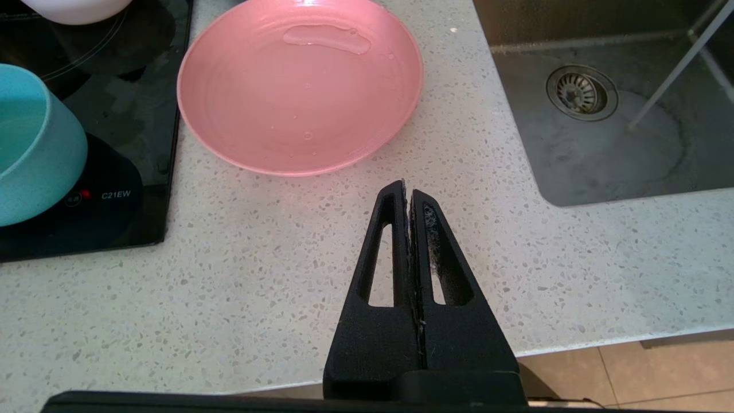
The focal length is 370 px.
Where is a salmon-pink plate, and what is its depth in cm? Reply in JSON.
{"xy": [301, 72], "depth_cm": 35.2}
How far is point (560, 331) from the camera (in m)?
0.25
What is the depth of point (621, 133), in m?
0.57
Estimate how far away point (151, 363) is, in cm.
24.1
